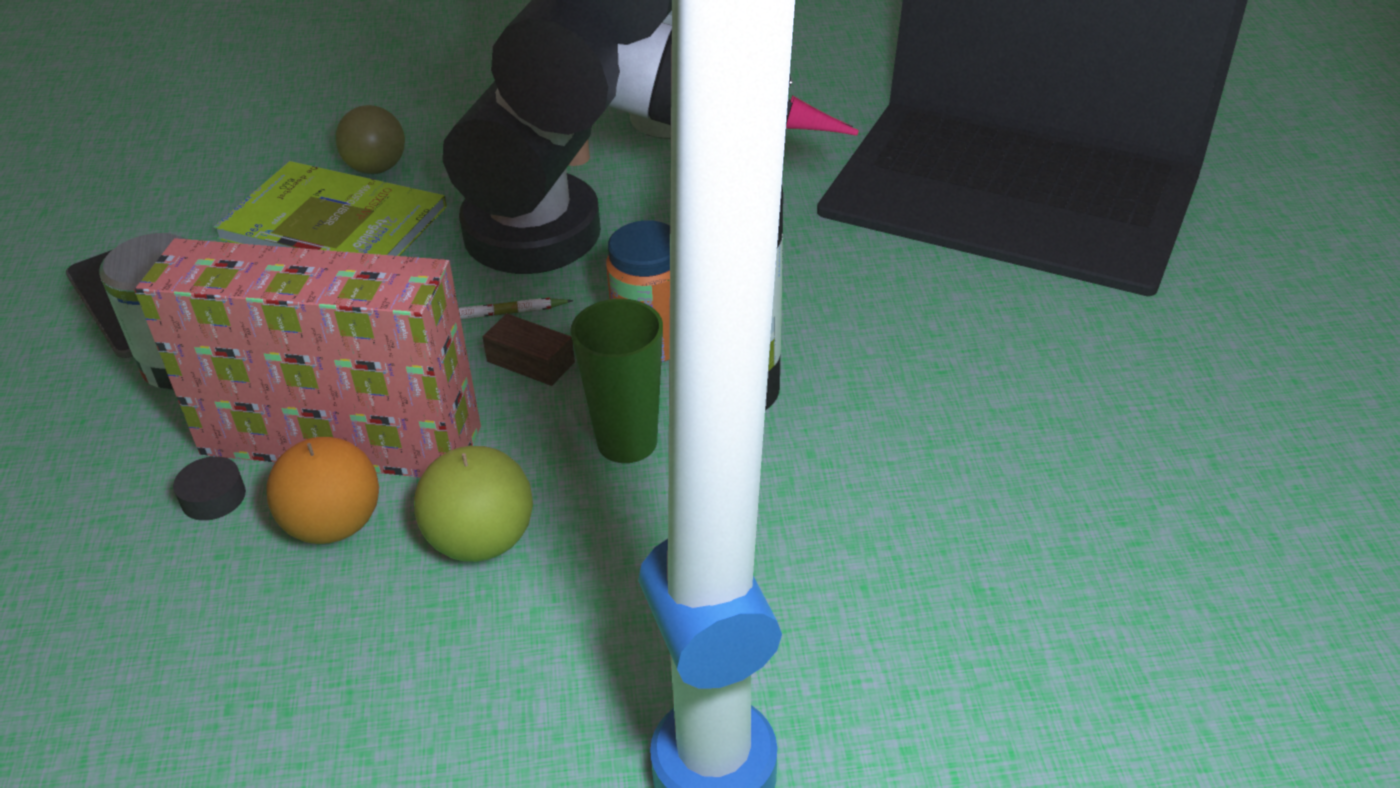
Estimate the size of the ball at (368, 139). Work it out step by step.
Actual size ≈ 6.5 cm
Opposite edges: (335, 139), (404, 139)
Size in pixels = 404 − 335 = 69 px
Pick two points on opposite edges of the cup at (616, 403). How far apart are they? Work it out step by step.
Actual size ≈ 12.4 cm
Opposite edges: (616, 299), (616, 462)
Size in pixels = 462 − 299 = 163 px
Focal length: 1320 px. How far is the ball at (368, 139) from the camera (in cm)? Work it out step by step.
Depth = focal length × actual size / size in pixels = 1320 × 6.5 / 69 = 124.3 cm
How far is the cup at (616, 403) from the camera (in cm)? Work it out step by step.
Depth = focal length × actual size / size in pixels = 1320 × 12.4 / 163 = 100.4 cm
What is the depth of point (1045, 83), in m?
1.288
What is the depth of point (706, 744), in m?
0.742
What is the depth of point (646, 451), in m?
1.003
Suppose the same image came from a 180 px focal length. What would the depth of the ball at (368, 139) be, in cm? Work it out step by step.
Depth = focal length × actual size / size in pixels = 180 × 6.5 / 69 = 17.0 cm
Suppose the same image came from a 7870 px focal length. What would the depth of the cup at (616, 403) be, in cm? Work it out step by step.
Depth = focal length × actual size / size in pixels = 7870 × 12.4 / 163 = 598.7 cm
